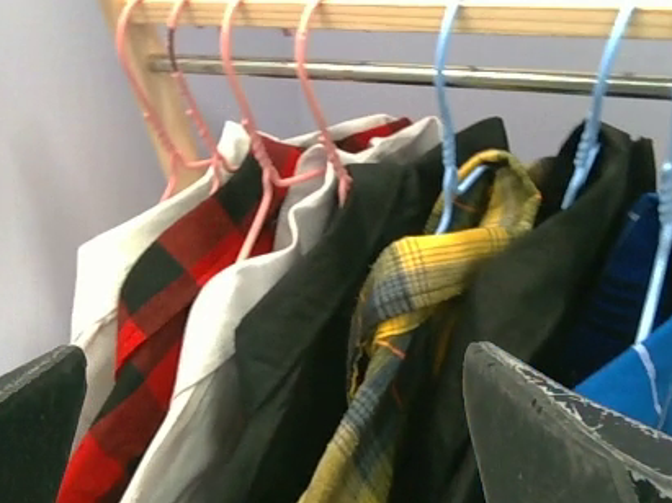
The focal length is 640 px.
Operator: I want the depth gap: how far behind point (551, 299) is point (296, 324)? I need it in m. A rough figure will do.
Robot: Around 0.05 metres
